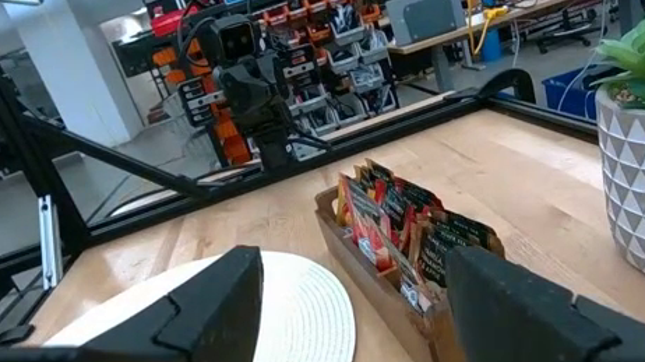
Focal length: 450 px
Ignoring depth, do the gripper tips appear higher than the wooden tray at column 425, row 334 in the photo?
yes
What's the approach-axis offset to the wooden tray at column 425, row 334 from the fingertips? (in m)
0.121 meters
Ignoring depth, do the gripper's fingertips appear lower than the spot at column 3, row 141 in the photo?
yes
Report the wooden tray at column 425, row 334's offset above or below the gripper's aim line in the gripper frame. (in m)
down by 0.123 meters
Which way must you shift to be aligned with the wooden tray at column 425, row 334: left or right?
right
